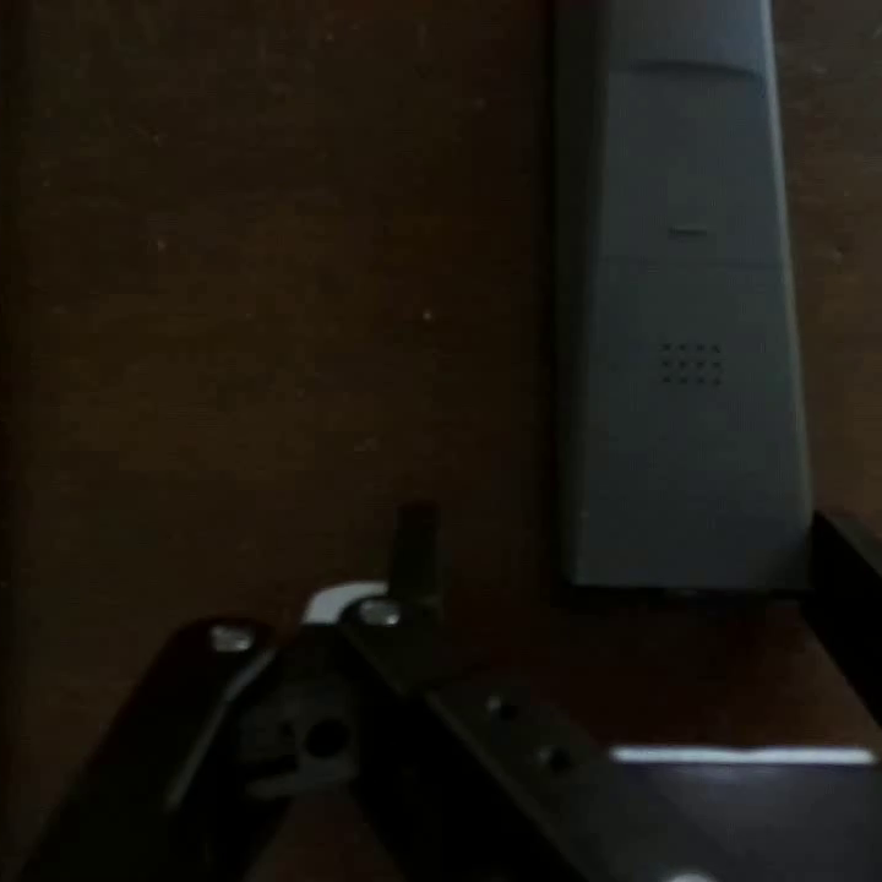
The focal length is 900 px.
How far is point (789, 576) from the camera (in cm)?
15.8
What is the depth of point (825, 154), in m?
0.193
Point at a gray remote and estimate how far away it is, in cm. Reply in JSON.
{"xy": [686, 308], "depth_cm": 16.5}
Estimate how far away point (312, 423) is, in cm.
17.5
